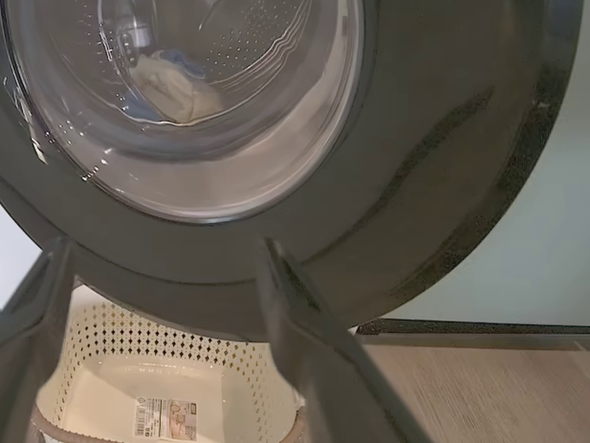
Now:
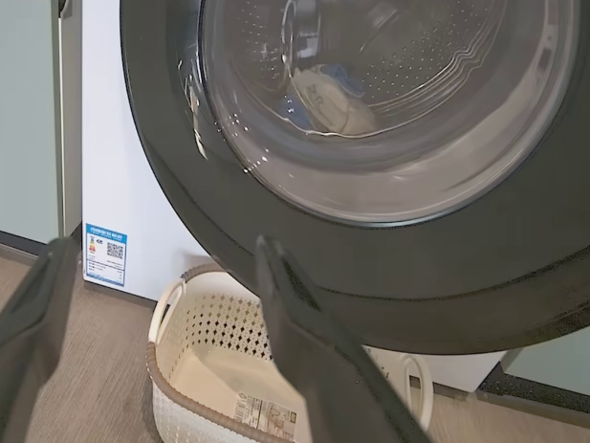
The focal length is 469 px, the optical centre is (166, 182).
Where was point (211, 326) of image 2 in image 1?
[99, 336]
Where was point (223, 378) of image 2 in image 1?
[119, 387]
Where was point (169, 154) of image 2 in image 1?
[11, 172]
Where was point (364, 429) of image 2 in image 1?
on the gripper
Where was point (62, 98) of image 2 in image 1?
out of view
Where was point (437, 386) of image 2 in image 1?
hidden
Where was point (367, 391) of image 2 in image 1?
on the gripper
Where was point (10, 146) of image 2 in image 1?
out of view
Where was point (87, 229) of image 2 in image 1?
out of view
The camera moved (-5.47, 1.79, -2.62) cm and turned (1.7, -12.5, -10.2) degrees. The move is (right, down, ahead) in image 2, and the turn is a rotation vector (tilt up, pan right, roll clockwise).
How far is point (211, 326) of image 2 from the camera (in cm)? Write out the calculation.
Match in image 1: (99, 336)
Lens distortion: small
Without the rotation = (99, 336) rotated by (-1.7, 12.5, 10.2) degrees = (174, 344)
Shift in x = 174 - 211 = -37 px
Pixels from centre = 174 - 166 = 8 px
Depth = (focal length * move right - pixels from centre * move ahead) / shift = (469 * (-5.47) - 8 * (-2.62)) / (-37) = (-2565.43 - (-20.96)) / (-37) = -2544.47 / (-37) = 68.8 cm
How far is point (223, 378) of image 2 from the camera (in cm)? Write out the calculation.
Match in image 1: (119, 387)
Lens distortion: small
Without the rotation = (119, 387) rotated by (-1.7, 12.5, 10.2) degrees = (184, 400)
Shift in x = 184 - 223 = -39 px
Pixels from centre = 184 - 166 = 18 px
Depth = (focal length * move right - pixels from centre * move ahead) / shift = (469 * (-5.47) - 18 * (-2.62)) / (-39) = (-2565.43 - (-47.16)) / (-39) = -2518.27 / (-39) = 64.6 cm
